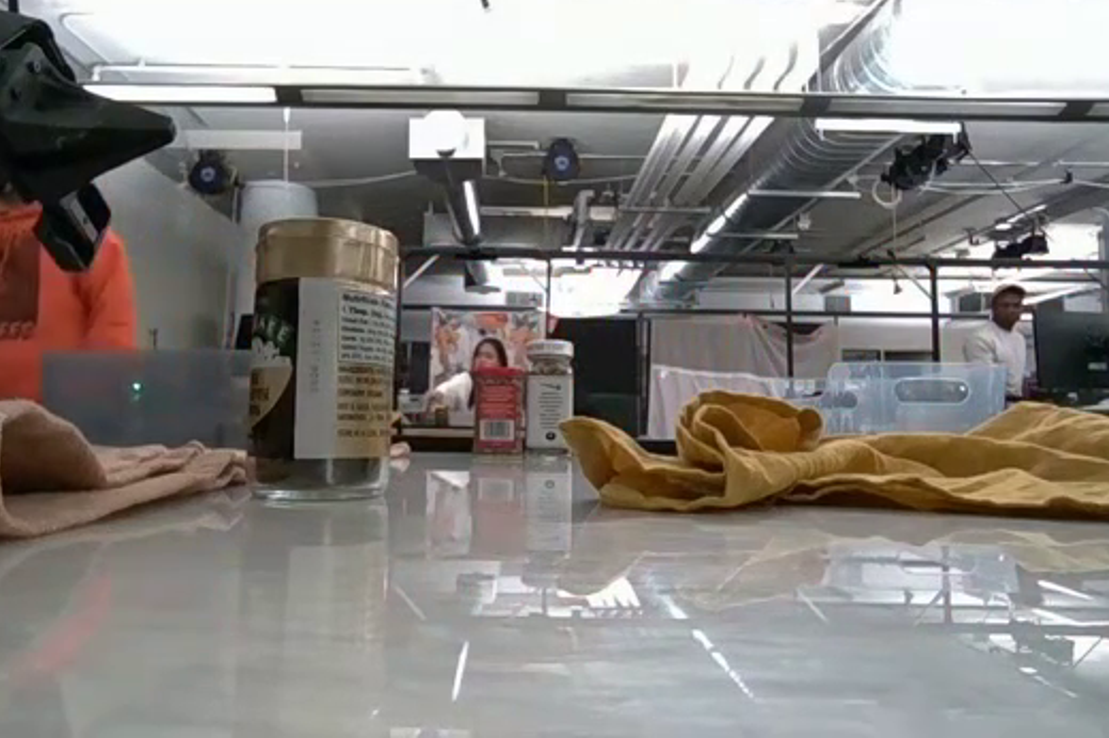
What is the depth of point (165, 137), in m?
0.383
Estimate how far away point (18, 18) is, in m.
0.400
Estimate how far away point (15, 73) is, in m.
0.353
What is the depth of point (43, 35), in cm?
41.2
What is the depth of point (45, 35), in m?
0.415
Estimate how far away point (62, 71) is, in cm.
43.2
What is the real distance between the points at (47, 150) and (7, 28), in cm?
7.9
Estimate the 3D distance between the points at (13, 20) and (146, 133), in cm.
11.5
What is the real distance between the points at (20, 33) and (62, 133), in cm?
9.3
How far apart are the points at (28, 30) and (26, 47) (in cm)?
5.6
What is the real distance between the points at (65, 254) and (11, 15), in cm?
13.8
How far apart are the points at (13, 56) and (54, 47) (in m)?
0.074
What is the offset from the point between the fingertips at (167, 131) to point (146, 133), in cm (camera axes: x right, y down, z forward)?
-0.7, 0.4, -0.9
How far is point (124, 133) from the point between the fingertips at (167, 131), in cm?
2.2
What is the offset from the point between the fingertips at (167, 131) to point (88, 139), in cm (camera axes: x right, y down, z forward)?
-3.2, 1.0, -1.9
